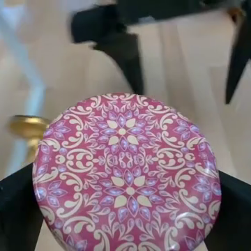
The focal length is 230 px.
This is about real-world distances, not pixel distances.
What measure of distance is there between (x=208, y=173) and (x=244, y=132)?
17.2 cm

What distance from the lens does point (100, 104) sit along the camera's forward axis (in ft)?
0.29

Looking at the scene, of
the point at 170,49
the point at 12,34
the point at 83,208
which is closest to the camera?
the point at 83,208

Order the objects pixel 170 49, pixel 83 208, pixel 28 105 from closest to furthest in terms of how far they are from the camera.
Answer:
pixel 83 208 → pixel 28 105 → pixel 170 49

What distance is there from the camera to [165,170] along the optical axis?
0.244 feet

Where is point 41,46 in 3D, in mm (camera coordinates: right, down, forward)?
(-128, -121, 330)

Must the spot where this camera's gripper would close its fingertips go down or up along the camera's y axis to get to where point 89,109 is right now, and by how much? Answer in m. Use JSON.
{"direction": "up", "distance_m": 0.027}

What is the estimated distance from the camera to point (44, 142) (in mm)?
76

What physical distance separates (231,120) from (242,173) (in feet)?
0.18

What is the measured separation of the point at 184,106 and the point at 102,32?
113 mm

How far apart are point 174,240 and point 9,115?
25.5 cm

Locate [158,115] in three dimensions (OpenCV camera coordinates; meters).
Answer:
(0.012, -0.004, 0.089)

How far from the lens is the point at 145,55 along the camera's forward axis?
297 millimetres

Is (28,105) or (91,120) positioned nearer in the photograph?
(91,120)

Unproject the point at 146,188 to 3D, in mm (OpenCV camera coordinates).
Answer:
(6, 19, 70)

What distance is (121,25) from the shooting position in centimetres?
20.1

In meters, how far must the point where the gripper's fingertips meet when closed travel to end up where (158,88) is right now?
0.17

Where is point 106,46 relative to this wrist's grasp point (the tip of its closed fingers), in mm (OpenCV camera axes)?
(-13, -92, 98)

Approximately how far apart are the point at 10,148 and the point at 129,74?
0.15 m

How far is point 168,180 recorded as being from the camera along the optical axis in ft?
0.24

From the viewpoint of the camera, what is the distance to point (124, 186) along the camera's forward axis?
0.07 m

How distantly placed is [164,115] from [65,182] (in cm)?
4.5

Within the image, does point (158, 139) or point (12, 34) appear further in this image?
point (12, 34)

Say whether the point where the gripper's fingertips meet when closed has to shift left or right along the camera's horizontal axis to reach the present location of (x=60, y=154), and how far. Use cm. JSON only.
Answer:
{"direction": "left", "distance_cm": 1.7}

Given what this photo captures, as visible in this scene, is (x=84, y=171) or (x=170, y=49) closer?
(x=84, y=171)

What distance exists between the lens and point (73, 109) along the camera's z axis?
0.09 meters

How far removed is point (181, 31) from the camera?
318mm
